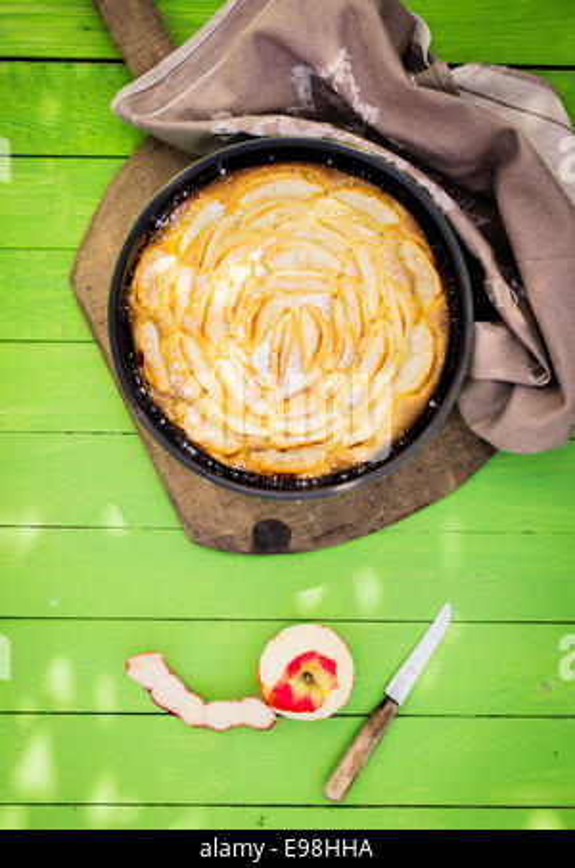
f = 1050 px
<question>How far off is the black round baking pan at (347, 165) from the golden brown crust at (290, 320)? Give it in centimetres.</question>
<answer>roughly 11.8 cm</answer>
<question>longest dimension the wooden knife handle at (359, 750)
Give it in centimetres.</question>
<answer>roughly 9.6 cm</answer>
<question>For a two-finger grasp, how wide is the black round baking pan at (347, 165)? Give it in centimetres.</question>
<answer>roughly 26.0 cm</answer>
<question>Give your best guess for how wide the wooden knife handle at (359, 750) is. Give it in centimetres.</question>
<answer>roughly 1.7 cm</answer>
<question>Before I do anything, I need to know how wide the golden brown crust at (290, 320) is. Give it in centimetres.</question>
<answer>roughly 22.9 cm</answer>
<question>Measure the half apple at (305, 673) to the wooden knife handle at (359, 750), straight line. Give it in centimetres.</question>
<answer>roughly 8.4 cm</answer>
